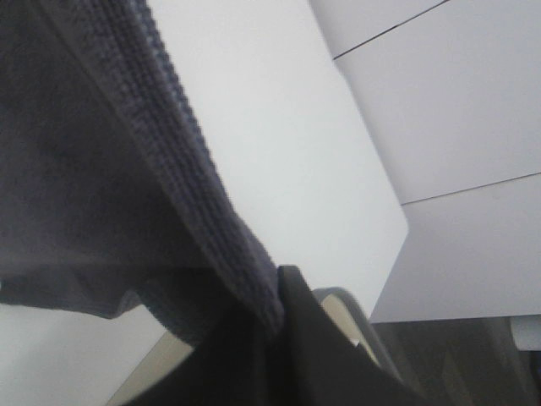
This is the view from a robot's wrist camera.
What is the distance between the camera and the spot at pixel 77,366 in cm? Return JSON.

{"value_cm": 39}

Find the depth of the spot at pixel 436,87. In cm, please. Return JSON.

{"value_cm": 86}

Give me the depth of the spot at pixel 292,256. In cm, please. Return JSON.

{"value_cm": 67}

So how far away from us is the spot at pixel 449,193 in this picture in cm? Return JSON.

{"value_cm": 96}

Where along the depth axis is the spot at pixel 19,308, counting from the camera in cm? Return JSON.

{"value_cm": 36}

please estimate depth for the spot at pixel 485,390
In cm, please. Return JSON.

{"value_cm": 297}

